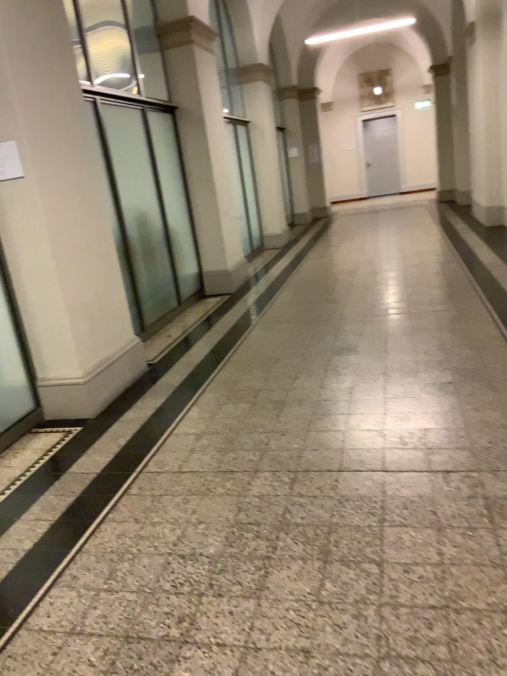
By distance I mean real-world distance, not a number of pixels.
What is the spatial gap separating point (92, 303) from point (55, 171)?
87cm

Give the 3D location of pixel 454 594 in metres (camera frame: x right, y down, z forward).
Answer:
(0.65, 0.84, 1.80)

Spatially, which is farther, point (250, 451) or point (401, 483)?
point (250, 451)

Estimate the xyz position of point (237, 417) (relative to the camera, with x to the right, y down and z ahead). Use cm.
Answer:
(-9, 51, 334)

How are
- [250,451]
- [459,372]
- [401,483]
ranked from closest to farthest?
[401,483], [250,451], [459,372]

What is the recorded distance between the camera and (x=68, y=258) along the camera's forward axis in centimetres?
353

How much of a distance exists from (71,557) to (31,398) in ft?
5.65

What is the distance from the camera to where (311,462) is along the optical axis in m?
2.73

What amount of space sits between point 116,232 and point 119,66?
1.78 metres

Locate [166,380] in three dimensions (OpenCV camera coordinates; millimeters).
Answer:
(-630, 364, 4125)

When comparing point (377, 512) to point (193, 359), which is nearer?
point (377, 512)

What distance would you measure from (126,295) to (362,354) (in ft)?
5.84

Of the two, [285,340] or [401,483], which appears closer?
[401,483]

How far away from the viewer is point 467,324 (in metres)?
4.36

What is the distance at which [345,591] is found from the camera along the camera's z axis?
1.88 m

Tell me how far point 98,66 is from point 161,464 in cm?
338

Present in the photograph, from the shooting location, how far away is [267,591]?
1930mm

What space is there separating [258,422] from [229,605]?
4.60ft

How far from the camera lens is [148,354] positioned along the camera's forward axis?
15.6ft

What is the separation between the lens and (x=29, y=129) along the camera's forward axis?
3266mm

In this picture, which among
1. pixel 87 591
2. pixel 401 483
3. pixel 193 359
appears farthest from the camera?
pixel 193 359

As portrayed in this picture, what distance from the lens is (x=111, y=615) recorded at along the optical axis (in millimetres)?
1930

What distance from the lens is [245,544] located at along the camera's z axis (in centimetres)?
219
